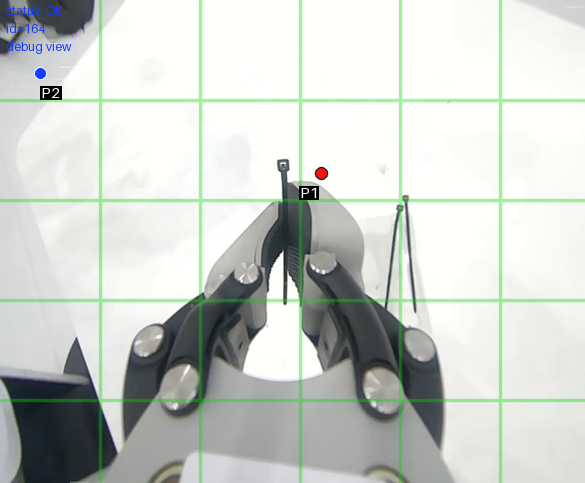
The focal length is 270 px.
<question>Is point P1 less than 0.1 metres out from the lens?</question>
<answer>No</answer>
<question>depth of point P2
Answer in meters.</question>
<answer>1.655</answer>
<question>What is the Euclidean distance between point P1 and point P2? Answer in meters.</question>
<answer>2.557</answer>
